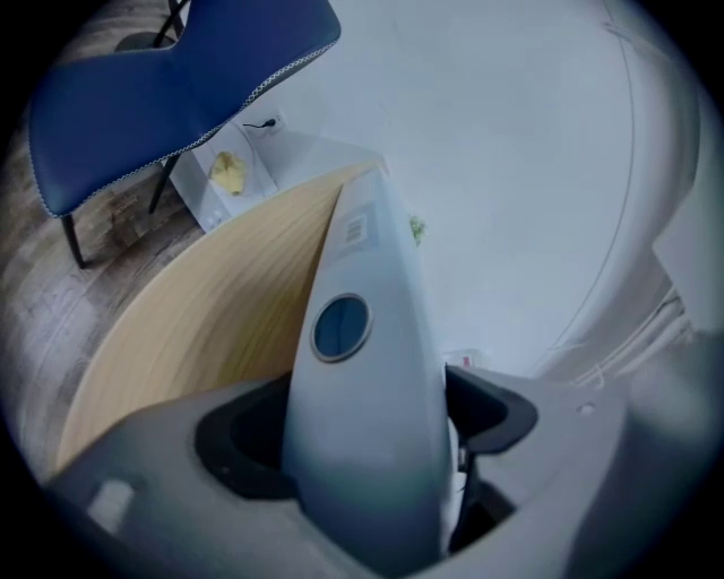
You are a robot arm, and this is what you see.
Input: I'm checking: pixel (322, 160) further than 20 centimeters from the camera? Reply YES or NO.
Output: YES.
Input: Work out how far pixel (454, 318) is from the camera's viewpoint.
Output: 103.8 centimeters.
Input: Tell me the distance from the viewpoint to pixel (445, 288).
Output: 89.7 centimeters.
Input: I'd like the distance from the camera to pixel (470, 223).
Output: 64.3 centimeters.
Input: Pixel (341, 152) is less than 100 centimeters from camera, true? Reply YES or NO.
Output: YES.
